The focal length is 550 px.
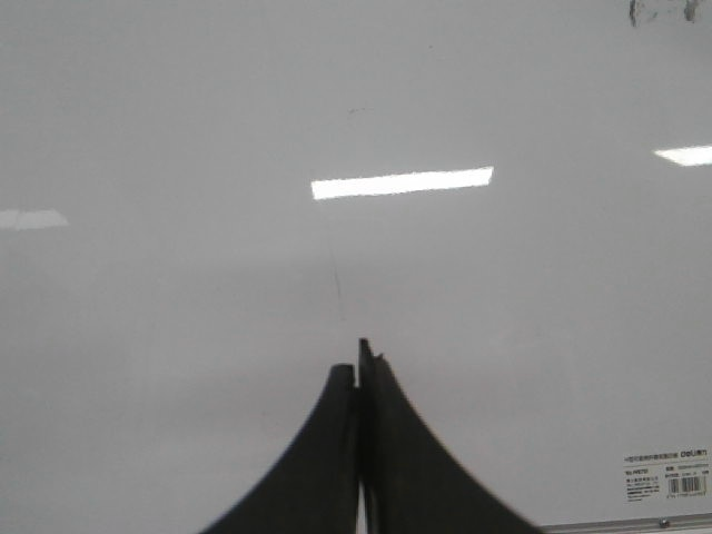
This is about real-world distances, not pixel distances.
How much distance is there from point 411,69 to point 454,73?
2.4cm

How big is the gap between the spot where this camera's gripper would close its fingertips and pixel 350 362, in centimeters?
18.6

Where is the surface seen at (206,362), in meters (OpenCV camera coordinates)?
(-0.081, 0.060, 0.305)

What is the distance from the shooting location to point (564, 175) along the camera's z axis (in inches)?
11.95

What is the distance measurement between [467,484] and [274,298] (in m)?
0.241

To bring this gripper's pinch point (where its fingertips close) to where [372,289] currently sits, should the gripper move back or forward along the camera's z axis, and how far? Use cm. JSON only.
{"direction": "forward", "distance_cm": 18.6}

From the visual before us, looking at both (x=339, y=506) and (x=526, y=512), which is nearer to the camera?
(x=339, y=506)

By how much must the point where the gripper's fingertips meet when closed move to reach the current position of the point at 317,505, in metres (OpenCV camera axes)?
(-0.007, -0.002, -0.050)

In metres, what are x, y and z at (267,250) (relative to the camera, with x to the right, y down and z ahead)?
(-0.048, -0.002, 0.307)

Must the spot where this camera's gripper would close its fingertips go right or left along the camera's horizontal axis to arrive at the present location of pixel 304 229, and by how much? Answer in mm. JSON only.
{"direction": "left", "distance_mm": 30}

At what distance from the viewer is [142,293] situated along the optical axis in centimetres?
30.9

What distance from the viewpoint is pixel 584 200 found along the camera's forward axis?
30.2 centimetres

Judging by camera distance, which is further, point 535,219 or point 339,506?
point 535,219

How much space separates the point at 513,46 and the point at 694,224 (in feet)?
0.454

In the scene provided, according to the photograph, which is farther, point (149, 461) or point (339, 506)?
point (149, 461)

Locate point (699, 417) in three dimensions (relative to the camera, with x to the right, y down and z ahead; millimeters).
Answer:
(184, 87, 293)

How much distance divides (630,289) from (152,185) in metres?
0.269

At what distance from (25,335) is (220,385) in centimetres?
11.5

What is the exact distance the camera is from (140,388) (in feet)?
1.002

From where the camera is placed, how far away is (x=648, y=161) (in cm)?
30.3

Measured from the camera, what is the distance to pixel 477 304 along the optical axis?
0.301 metres

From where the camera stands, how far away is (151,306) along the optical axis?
1.011 feet

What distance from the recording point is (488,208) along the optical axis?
30.4 centimetres

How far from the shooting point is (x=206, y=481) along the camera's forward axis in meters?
0.299
